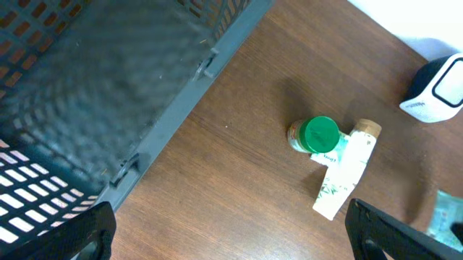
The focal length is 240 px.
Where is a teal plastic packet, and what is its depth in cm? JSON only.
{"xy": [447, 215], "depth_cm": 53.6}
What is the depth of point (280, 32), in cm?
49.7
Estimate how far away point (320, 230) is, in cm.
48.7
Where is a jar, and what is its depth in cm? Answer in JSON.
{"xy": [312, 133], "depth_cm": 40.6}
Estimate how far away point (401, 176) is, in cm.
52.5
